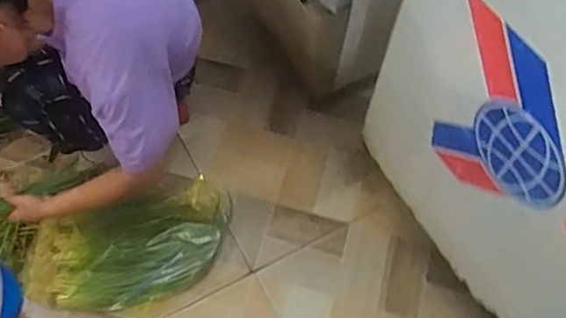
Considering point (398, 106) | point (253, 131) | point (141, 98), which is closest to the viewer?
point (141, 98)

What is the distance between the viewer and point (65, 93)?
1.033 meters

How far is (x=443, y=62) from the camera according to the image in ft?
3.784

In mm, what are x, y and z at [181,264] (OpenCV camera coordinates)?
(-219, 227, 1241)

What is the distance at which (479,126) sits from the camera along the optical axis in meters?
0.920

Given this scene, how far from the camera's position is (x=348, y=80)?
1374 mm

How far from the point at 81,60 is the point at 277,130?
58.4cm

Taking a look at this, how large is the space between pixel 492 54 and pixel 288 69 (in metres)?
0.650

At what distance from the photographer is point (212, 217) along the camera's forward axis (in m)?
1.275

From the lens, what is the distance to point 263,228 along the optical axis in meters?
1.315

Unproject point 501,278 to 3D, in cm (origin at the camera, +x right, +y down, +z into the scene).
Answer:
(40.3, 22.2, 114.2)

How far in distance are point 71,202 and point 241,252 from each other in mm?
390

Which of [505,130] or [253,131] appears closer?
[505,130]

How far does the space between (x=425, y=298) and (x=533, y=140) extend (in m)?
0.523

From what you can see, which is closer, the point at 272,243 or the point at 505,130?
the point at 505,130

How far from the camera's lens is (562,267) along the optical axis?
41.37 inches

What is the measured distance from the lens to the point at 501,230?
3.888 feet

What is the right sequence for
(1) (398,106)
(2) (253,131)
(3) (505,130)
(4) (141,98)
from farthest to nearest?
(2) (253,131) > (1) (398,106) > (4) (141,98) > (3) (505,130)

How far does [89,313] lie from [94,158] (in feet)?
1.175

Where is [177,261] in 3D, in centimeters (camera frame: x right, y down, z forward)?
(-22.8, 21.9, 124.0)

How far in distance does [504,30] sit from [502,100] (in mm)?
117

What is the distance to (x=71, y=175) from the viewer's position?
135.6cm

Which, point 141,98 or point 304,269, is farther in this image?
point 304,269
